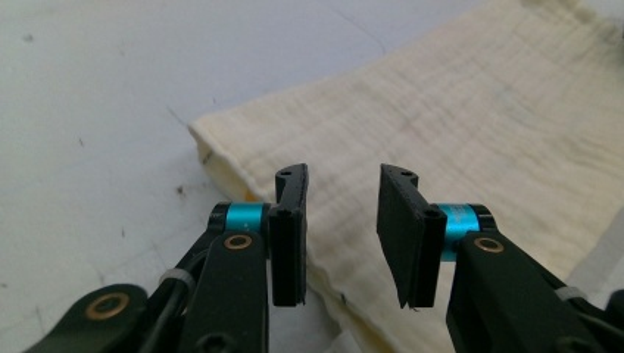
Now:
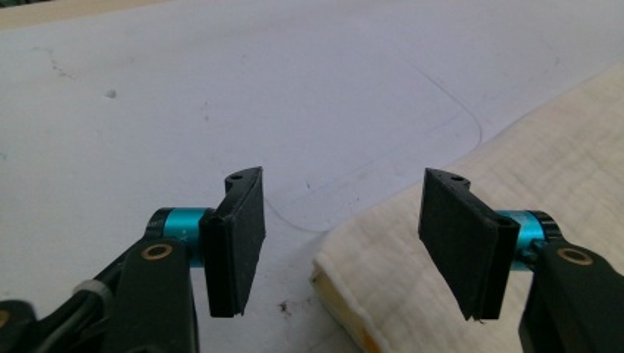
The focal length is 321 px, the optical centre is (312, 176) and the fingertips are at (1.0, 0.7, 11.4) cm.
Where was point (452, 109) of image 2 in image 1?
[360, 38]
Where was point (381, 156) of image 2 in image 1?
[286, 75]
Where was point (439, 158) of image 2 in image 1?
[340, 72]
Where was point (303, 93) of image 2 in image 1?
[218, 30]
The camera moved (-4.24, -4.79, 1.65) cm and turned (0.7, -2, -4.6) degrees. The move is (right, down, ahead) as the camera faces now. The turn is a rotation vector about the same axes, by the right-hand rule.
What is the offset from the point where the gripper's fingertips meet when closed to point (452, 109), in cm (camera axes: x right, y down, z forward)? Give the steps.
Match in image 1: (360, 38)
Lens distortion: small
Corrected for the turn = (360, 38) rotated by (-0.7, 2, 4.6) degrees = (382, 46)
Disparity in x = 382 - 452 = -70 px
Pixels from centre = 382 - 312 = 70 px
Depth = (focal length · move right - pixels from centre · move ahead) / disparity = (321 · (-4.24) - 70 · 1.65) / (-70) = (-1361.04 - 115.5) / (-70) = -1476.54 / (-70) = 21.1 cm
Right of the camera = (x - centre x) · depth / focal length = (452 - 312) · 21.1 / 321 = 9.2 cm
Down from the camera = (y - centre y) · depth / focal length = (109 - 176) · 21.1 / 321 = -4.4 cm
Offset = (right, down, depth) - fingertips = (9.2, -4.4, 21.1) - (1.0, 0.7, 11.4) = (8.2, -5.1, 9.7) cm
Would the fingertips close on that exact spot? no
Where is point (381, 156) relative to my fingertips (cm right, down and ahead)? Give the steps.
Match in image 1: (286, 75)
Lens distortion: small
Corrected for the turn = (286, 75) rotated by (-0.7, 2, 4.6) degrees = (305, 78)
Disparity in y = 78 - 156 = -78 px
Pixels from centre = 78 - 176 = -98 px
Depth = (focal length · move down - pixels from centre · move ahead) / disparity = (321 · (-4.79) - (-98) · 1.65) / (-78) = (-1537.59 - (-161.7)) / (-78) = -1375.89 / (-78) = 17.6 cm
Right of the camera = (x - centre x) · depth / focal length = (381 - 312) · 17.6 / 321 = 3.8 cm
Down from the camera = (y - centre y) · depth / focal length = (156 - 176) · 17.6 / 321 = -1.1 cm
Offset = (right, down, depth) - fingertips = (3.8, -1.1, 17.6) - (1.0, 0.7, 11.4) = (2.8, -1.8, 6.2) cm
Would the fingertips close on that exact spot? no
